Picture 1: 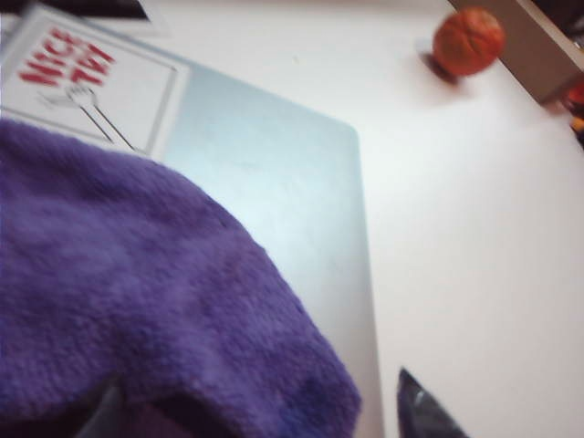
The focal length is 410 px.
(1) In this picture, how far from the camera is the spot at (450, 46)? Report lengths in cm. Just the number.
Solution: 46.5
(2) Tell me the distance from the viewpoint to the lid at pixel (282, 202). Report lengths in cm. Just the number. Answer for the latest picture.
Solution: 24.4
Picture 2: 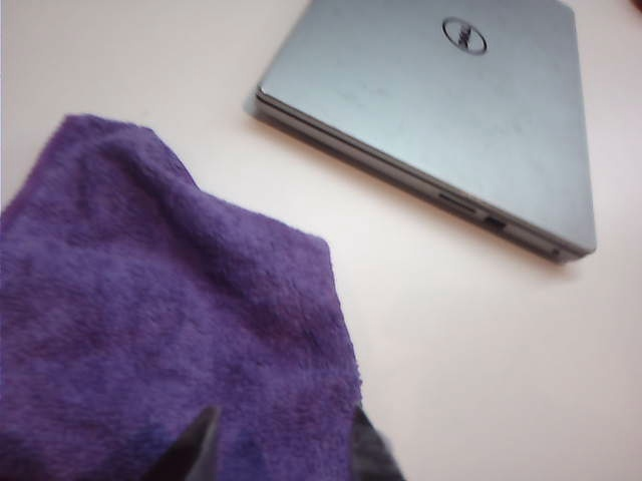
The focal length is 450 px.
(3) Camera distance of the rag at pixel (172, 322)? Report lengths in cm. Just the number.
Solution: 16.5
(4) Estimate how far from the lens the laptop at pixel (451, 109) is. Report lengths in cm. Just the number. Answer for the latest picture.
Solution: 30.1
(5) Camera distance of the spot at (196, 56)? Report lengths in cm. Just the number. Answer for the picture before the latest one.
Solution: 31.3
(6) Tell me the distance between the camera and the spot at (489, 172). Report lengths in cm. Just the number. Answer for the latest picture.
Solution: 28.1
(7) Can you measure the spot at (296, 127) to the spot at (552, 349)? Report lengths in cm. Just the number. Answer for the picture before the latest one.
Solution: 26.0
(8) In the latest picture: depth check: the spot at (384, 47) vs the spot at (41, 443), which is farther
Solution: spot at (384, 47)
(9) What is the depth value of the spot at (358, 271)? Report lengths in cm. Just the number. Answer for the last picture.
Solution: 23.6
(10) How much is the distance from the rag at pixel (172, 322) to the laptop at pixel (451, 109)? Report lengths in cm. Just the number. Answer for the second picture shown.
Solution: 22.6
